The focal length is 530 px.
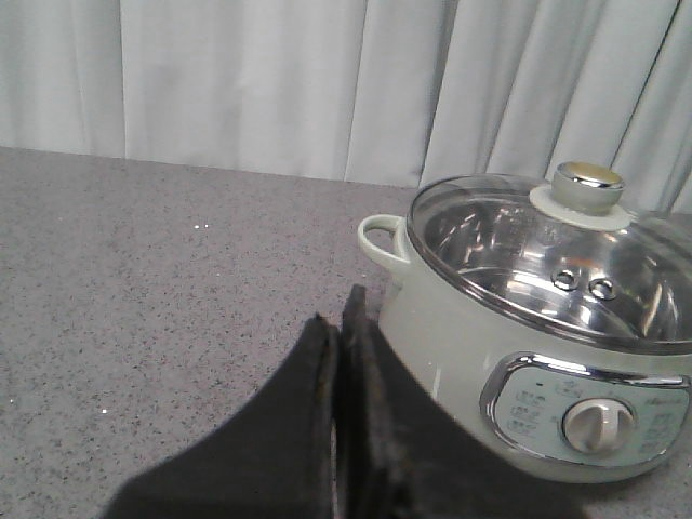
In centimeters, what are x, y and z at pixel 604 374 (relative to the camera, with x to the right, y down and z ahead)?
(14.6, 7.9, 30.3)

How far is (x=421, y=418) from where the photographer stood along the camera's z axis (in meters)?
0.077

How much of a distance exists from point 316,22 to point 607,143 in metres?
0.458

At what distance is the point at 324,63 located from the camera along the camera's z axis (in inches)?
27.95

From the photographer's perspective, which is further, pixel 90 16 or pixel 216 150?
pixel 216 150

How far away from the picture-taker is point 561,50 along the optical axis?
2.370 ft

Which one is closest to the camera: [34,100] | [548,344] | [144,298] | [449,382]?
[548,344]

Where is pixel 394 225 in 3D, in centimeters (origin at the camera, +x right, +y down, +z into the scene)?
(3.9, -0.8, 43.6)

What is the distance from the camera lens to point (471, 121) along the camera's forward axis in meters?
0.759

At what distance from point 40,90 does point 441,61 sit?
1.758 ft

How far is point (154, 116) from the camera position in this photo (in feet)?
2.410

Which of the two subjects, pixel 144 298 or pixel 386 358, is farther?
pixel 144 298

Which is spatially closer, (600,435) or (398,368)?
(398,368)

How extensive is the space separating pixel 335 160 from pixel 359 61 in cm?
14.8

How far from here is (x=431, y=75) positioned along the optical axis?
726 millimetres

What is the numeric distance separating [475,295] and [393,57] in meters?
0.470

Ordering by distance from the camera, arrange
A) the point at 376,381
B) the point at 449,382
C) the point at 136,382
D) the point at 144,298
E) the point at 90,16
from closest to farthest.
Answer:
the point at 376,381 → the point at 449,382 → the point at 136,382 → the point at 144,298 → the point at 90,16

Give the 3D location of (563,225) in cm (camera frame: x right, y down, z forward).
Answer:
(14.8, -0.7, 36.3)

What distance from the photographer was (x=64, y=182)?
0.683 m

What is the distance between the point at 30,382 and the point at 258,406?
1.289ft

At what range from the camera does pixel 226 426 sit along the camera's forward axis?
7.3 cm

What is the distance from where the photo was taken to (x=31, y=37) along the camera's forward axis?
0.673 metres

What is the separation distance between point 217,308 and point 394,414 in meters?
0.439
